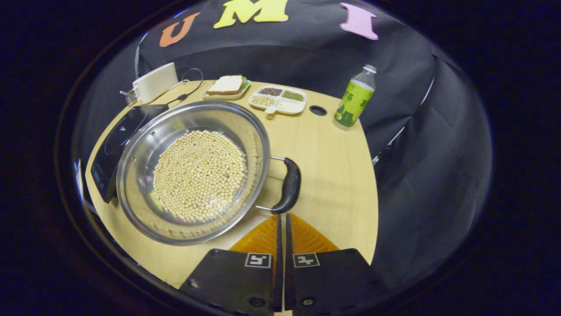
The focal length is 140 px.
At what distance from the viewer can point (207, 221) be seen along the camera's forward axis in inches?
6.53

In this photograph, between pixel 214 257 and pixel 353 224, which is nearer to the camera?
pixel 214 257

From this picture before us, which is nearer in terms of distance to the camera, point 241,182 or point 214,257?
point 214,257

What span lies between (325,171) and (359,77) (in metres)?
0.260

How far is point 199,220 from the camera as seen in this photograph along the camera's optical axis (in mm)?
165

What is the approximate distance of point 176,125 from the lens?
0.746 ft

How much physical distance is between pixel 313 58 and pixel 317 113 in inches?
13.58

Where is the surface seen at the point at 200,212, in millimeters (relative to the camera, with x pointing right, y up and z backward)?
(-122, -87, -174)

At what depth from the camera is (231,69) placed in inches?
20.60

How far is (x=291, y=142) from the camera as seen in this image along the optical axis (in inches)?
12.10

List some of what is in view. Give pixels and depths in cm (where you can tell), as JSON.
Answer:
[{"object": "white toaster", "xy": [153, 83]}, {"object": "wooden table", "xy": [337, 175], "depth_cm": 26.6}, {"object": "green bottle", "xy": [354, 98], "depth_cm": 27.4}, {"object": "steel pot", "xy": [144, 206]}, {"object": "sandwich", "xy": [225, 85], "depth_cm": 38.0}, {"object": "black induction cooktop", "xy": [115, 139]}]

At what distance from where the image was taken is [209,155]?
0.236 metres

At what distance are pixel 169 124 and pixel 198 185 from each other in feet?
0.540

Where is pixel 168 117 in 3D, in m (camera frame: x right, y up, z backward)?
(-0.234, 0.102, -0.207)

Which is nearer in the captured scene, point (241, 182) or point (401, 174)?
point (241, 182)

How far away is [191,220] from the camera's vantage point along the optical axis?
161 mm

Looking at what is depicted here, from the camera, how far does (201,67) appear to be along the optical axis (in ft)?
1.598

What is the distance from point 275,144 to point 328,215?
0.626 ft
